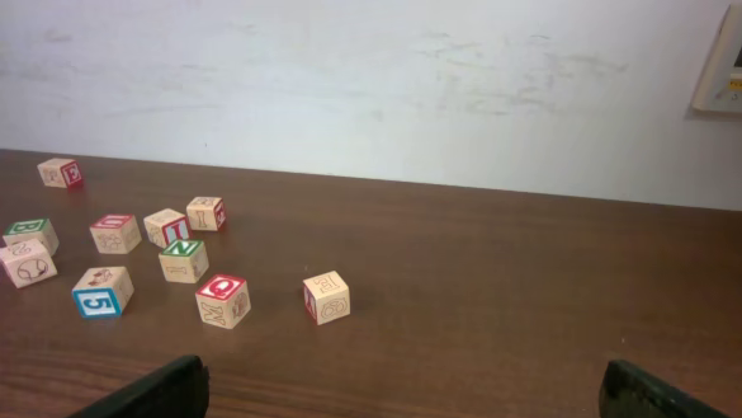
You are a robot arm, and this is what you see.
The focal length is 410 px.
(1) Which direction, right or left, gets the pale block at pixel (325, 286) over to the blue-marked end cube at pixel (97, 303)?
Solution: left
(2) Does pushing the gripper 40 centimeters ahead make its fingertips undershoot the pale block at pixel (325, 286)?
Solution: no
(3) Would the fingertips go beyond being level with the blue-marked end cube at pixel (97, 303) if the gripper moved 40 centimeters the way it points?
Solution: yes
